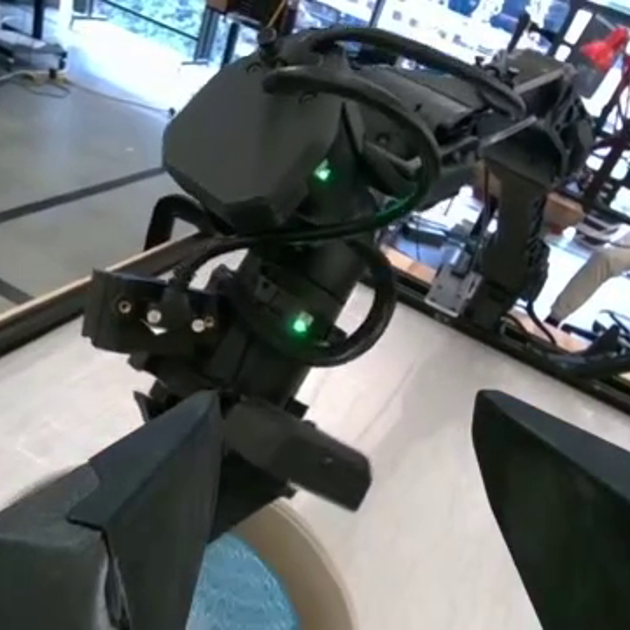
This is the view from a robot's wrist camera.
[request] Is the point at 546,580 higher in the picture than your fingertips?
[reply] No.
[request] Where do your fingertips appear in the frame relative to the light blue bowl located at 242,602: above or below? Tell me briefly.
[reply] In the frame, the fingertips are above the light blue bowl located at 242,602.
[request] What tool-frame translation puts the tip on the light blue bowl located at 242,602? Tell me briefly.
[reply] 3.5 cm left, 15.7 cm down and 10.4 cm forward.
